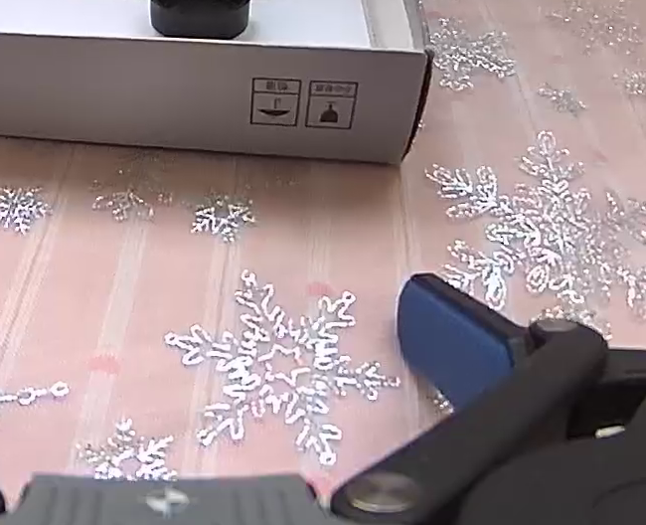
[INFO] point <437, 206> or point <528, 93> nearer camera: Point <437, 206>.
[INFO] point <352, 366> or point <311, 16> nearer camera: Point <352, 366>.
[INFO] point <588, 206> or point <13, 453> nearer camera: Point <13, 453>.
